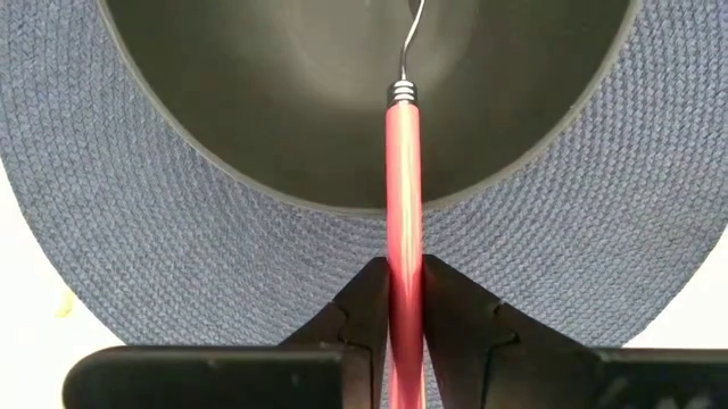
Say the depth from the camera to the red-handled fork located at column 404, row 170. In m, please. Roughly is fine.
Maybe 0.09 m.
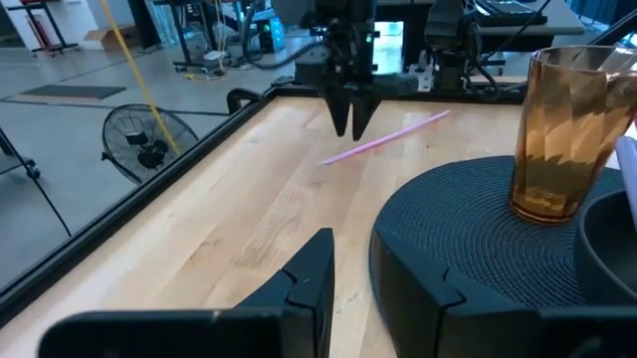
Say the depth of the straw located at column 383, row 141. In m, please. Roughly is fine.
Maybe 0.51 m.
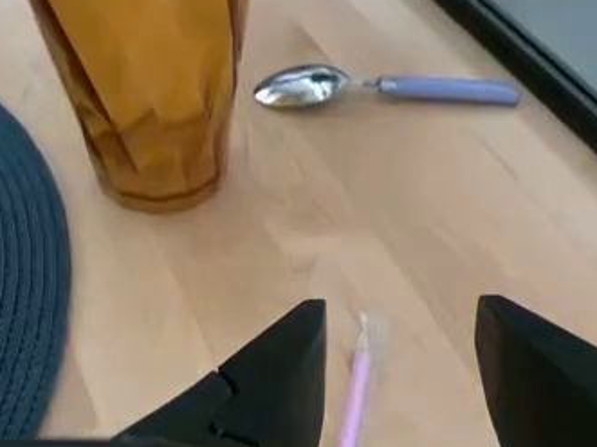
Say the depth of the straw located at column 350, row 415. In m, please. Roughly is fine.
Maybe 0.22 m.
